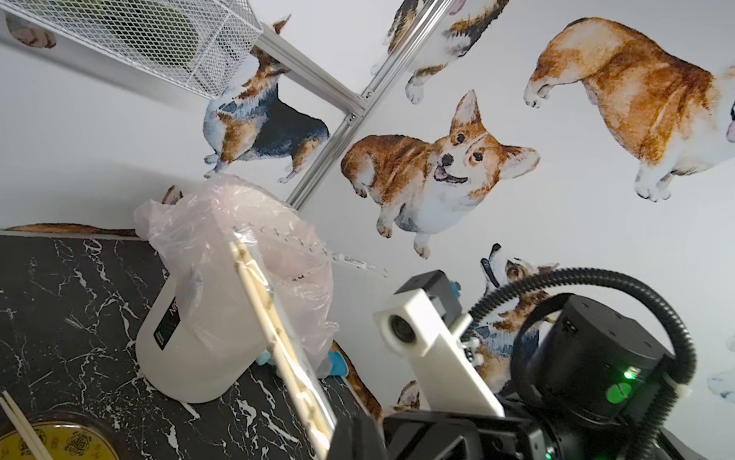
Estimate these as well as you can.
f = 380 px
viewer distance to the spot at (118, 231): 0.683 metres
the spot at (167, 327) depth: 0.485 metres
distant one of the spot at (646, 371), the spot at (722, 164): the spot at (722, 164)
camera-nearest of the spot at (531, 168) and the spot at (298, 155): the spot at (531, 168)
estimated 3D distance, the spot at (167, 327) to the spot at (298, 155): 0.499 metres
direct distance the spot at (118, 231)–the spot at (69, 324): 0.228 metres
